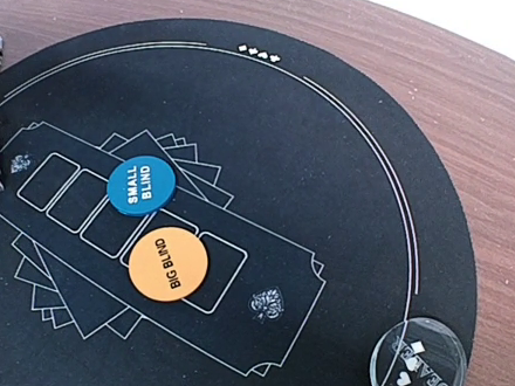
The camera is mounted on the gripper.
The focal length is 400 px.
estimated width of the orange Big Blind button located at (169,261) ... 4.9 centimeters
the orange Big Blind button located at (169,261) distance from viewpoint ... 24.1 centimeters
